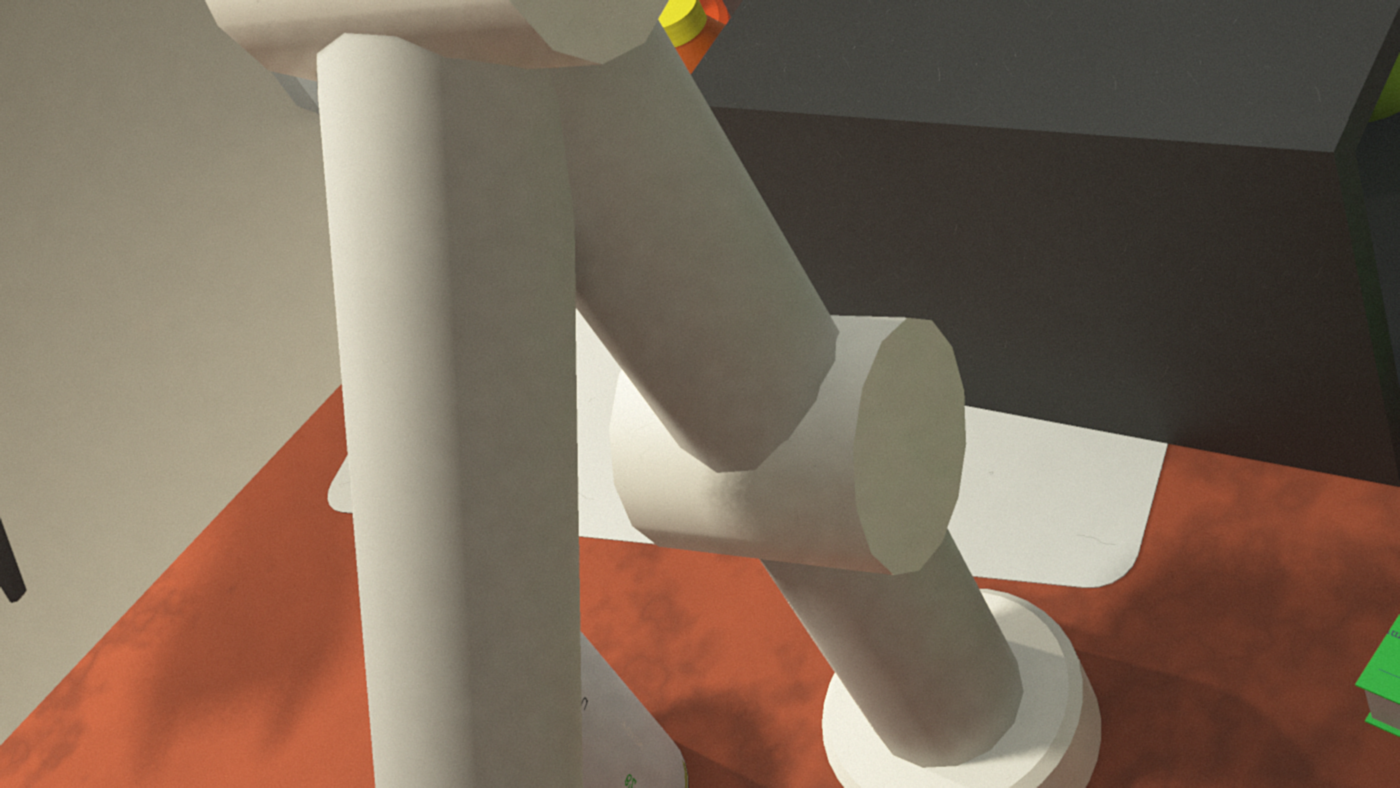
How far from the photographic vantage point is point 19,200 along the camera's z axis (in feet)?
9.586

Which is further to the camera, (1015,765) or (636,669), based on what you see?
(636,669)

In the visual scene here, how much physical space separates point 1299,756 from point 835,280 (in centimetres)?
26.1

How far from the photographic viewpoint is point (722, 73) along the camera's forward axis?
2.188 feet

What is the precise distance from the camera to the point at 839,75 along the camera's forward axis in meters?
0.636

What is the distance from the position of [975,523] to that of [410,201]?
0.386 metres

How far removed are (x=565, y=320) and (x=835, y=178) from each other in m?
0.274

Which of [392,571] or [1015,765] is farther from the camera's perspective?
[1015,765]

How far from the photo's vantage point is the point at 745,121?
65.2 centimetres

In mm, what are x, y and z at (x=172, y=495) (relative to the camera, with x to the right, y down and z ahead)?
(-686, 132, 2216)

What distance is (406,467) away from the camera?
39.6 cm

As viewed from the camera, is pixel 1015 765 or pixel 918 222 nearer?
pixel 1015 765

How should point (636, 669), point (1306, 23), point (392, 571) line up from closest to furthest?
1. point (392, 571)
2. point (1306, 23)
3. point (636, 669)

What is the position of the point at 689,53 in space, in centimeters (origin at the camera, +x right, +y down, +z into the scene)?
(-0.5, -16.8, 84.1)

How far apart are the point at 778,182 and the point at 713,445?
23.1 cm

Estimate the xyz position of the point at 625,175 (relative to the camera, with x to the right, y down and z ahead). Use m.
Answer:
(-0.017, -0.050, 0.391)

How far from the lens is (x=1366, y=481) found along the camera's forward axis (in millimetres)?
637

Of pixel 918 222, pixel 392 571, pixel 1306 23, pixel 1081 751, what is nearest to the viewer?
pixel 392 571

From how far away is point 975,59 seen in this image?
60.9 centimetres

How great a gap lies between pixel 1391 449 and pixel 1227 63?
16.0 cm

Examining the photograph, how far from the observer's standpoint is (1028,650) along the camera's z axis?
608 mm

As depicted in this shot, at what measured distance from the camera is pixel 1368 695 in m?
0.566
